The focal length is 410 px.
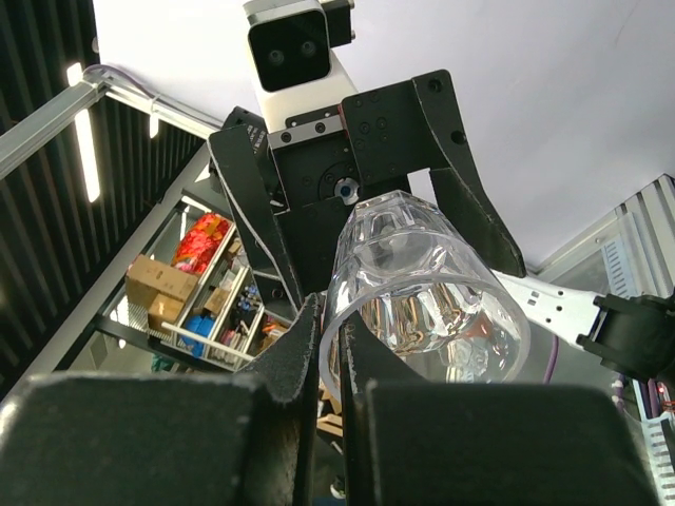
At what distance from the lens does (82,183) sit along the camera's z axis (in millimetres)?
3225

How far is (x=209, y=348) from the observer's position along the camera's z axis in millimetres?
3923

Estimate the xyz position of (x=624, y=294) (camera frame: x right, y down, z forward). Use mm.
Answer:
(424, 62, 606)

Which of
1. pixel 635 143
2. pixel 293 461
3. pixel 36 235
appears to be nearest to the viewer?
pixel 293 461

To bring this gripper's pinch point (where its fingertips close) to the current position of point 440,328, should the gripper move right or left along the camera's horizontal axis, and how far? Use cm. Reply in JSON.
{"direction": "right", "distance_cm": 3.7}

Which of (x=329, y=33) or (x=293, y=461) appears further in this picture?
(x=329, y=33)

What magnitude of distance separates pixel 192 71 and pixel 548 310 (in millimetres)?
665

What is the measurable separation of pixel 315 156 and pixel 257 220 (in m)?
0.066

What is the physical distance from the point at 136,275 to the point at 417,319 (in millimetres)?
4090

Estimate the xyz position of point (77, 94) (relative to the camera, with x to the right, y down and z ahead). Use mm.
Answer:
(-450, -273, 704)

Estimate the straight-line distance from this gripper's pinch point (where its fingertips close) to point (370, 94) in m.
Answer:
0.134

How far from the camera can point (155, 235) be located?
13.760 feet

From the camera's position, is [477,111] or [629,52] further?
[477,111]

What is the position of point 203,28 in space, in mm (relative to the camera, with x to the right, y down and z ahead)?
(-213, -350, 641)

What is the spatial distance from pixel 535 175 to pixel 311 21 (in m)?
0.584

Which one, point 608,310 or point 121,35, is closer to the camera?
point 608,310

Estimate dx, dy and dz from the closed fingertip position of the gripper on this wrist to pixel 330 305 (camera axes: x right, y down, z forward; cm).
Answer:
(0.0, -0.3, -2.9)

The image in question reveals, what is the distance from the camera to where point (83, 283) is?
3769 mm

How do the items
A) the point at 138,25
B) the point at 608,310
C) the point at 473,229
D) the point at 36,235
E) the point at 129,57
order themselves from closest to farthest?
the point at 473,229, the point at 608,310, the point at 138,25, the point at 129,57, the point at 36,235

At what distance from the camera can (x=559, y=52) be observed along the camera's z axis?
1.760 ft

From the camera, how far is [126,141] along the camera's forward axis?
350.1 centimetres

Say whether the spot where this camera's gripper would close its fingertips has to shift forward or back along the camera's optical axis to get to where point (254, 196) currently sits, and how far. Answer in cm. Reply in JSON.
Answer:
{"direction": "forward", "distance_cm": 5.8}

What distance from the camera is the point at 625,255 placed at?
63.3 cm

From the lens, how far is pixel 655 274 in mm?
571

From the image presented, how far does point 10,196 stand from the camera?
2.636m

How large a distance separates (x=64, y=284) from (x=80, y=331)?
447 mm

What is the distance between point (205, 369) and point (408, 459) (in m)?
4.237
